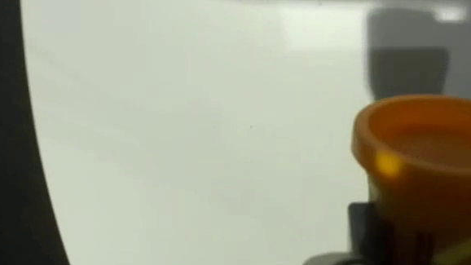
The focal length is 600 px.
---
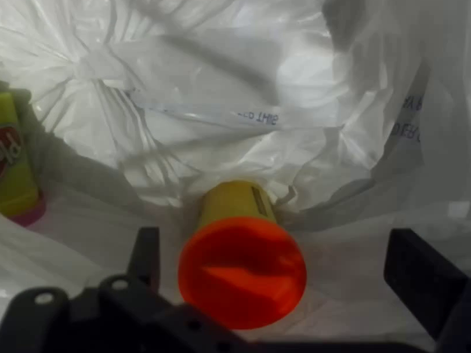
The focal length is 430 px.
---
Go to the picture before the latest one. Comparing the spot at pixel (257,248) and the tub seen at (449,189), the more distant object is the spot at pixel (257,248).
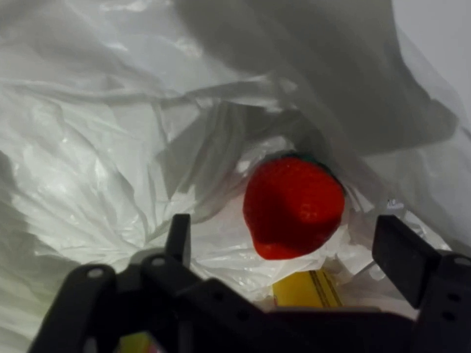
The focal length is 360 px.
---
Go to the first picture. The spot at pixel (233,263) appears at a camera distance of 28.6 cm.
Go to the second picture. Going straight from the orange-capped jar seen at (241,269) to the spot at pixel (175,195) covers 6.1 cm.
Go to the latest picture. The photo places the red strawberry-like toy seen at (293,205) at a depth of 15.5 cm.
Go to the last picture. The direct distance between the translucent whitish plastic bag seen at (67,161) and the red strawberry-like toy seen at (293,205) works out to 10.6 cm.
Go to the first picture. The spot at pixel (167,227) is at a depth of 28.7 cm.
